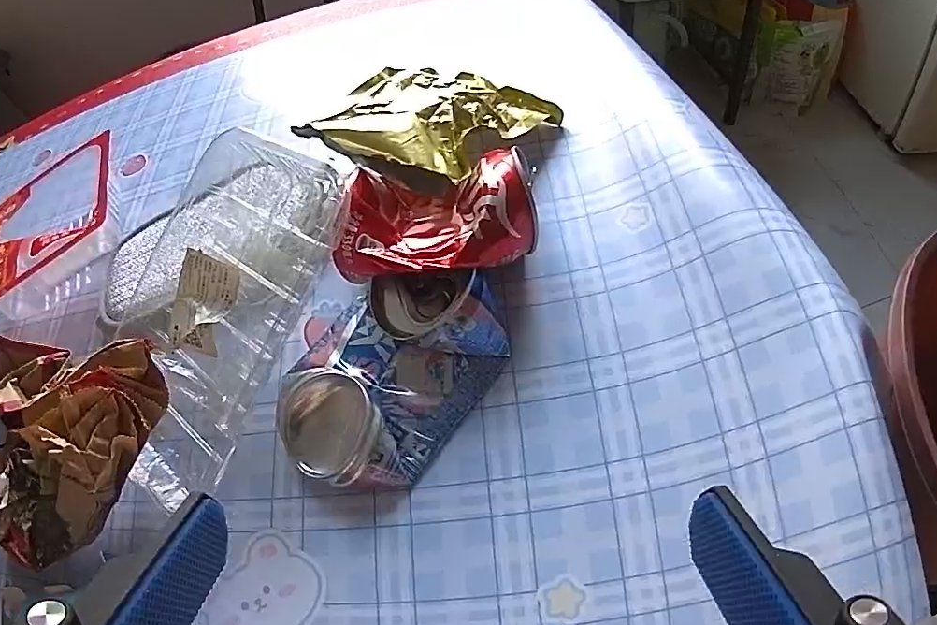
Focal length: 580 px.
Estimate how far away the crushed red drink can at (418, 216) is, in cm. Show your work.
Actual span ~ 8.8 cm
Edges: (343, 226), (533, 203)
Span in the image = sqrt((533 - 343)**2 + (226 - 203)**2) = 191 px
Depth = focal length * actual span / span in the image = 580 * 8.8 / 191 = 26.7 cm
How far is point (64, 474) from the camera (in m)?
0.21
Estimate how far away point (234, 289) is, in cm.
27.4
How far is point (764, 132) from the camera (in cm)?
129.1
